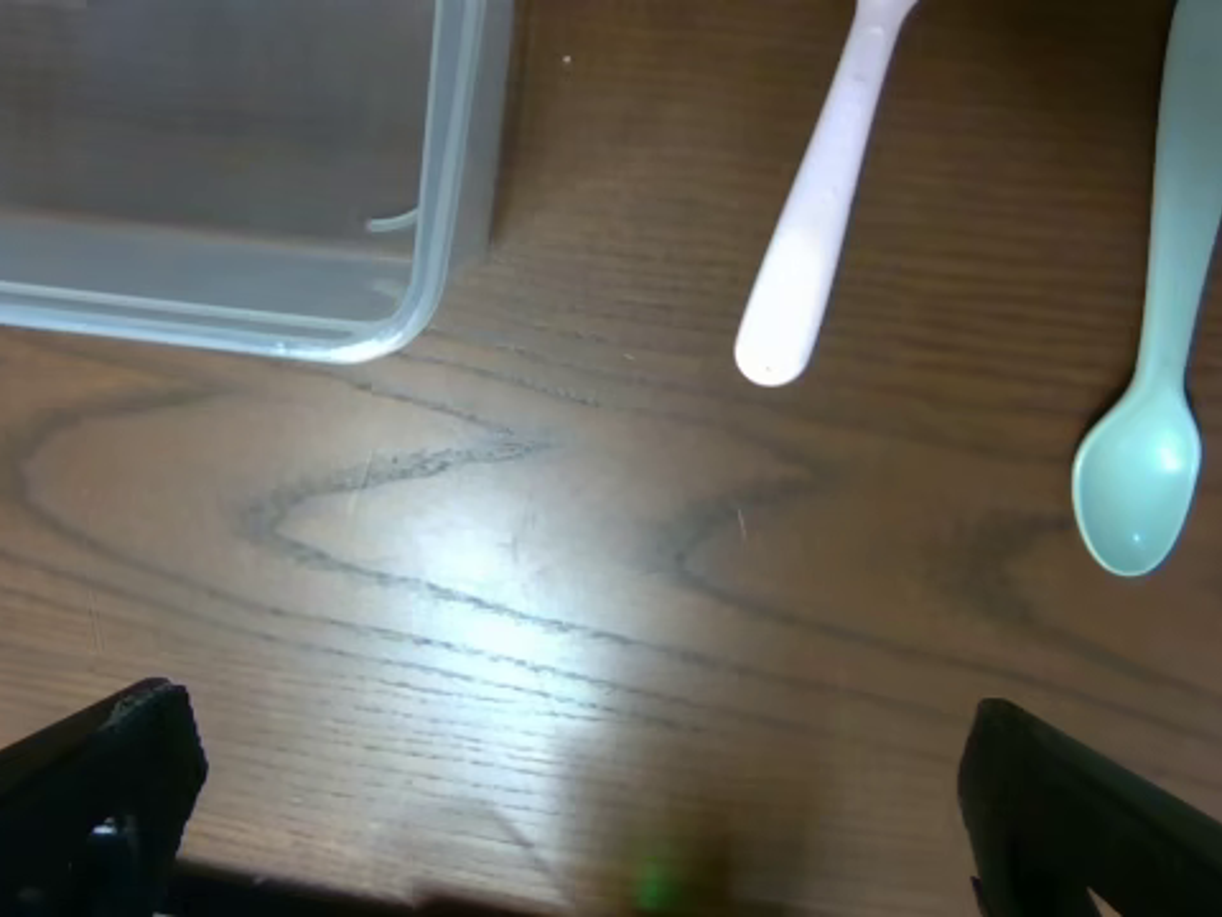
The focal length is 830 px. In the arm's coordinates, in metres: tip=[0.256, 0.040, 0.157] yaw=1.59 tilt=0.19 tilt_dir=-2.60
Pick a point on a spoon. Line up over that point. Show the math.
Spoon: at (1139, 459)
Going straight down, the gripper lands at: (622, 424)
Error right in the image ~ 0.148 m
Error up in the image ~ -0.003 m
Image right, in the arm's axes = (cos(yaw), sin(yaw)) = (cos(1.59), sin(1.59)) = (-0.019, 1.000)
Image up, in the arm's axes = (-sin(yaw), cos(yaw)) = (-1.000, -0.019)
Move = error right * image right + error up * image up = 0.148 * (-0.019, 1.000) + (-0.003) * (-1.000, -0.019) = (0.000, 0.148) m
Goal = tip + move = (0.256, 0.040) + (0.000, 0.148) = (0.256, 0.188) m
Length of the move = sqrt(0.000**2 + 0.148**2) = 0.148 m
Lined up to begin with (within 0.02 m)? 0.148 >= 0.02, so no
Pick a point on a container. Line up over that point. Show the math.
Container: at (148, 169)
Going straight down, the gripper lands at: (622, 424)
Error right in the image ~ -0.146 m
Error up in the image ~ 0.076 m
Image right, in the arm's axes = (cos(yaw), sin(yaw)) = (cos(1.59), sin(1.59)) = (-0.019, 1.000)
Image up, in the arm's axes = (-sin(yaw), cos(yaw)) = (-1.000, -0.019)
Move = error right * image right + error up * image up = -0.146 * (-0.019, 1.000) + 0.076 * (-1.000, -0.019) = (-0.073, -0.147) m
Goal = tip + move = (0.256, 0.040) + (-0.073, -0.147) = (0.183, -0.107) m
Length of the move = sqrt((-0.073)**2 + (-0.147)**2) = 0.164 m
Lined up to begin with (within 0.02 m)? 0.164 >= 0.02, so no
